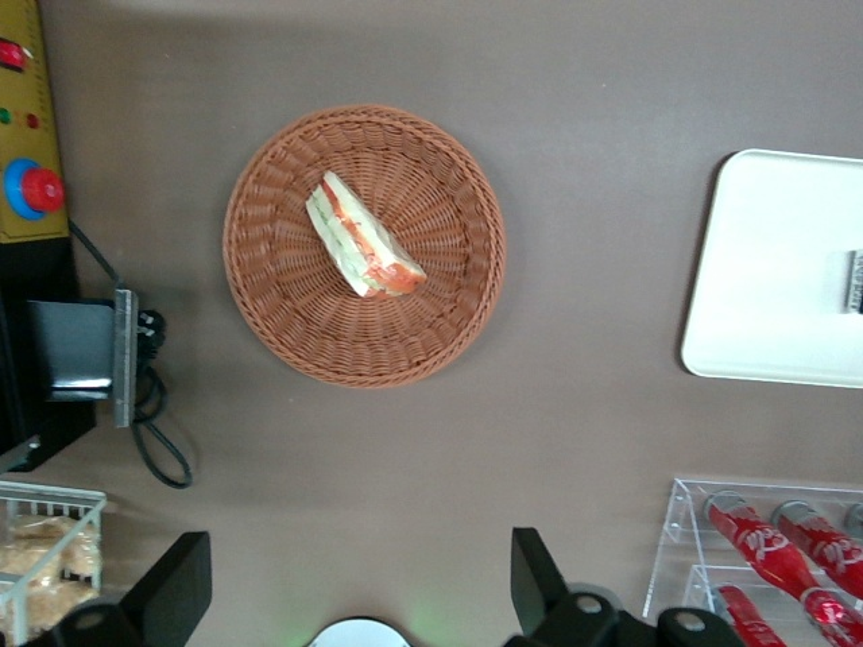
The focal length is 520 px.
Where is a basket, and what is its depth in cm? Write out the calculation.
Location: (256, 270)
Endpoints: (224, 259), (505, 235)
Span in pixels = sqrt((505 - 224)^2 + (259 - 235)^2) = 282 px
True span ≈ 29.6 cm
Distance from the camera = focal length * true span / span in pixels = 520 * 29.6 / 282 = 54.6 cm
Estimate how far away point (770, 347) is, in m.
0.632
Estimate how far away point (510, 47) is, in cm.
55.2
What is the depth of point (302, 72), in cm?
55.4
